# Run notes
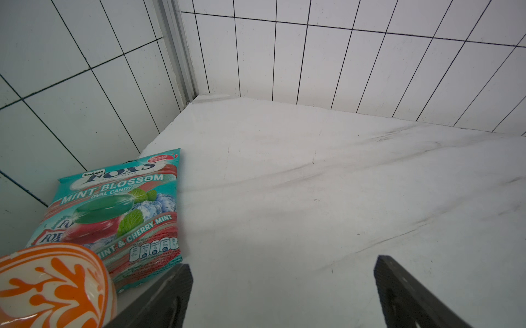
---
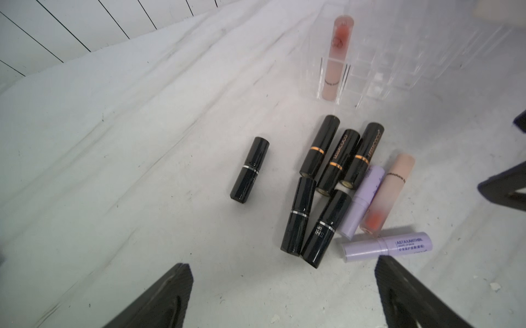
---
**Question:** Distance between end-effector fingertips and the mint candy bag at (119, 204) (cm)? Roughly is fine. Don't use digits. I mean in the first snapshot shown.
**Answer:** Twenty centimetres

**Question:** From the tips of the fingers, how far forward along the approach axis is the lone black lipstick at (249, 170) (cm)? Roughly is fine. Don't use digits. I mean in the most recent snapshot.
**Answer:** Twelve centimetres

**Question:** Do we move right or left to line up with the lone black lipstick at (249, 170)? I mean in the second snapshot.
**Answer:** Left

